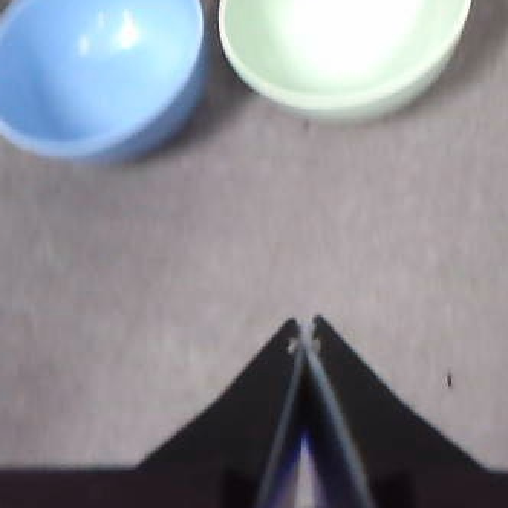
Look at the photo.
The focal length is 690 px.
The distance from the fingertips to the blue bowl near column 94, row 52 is 36cm.
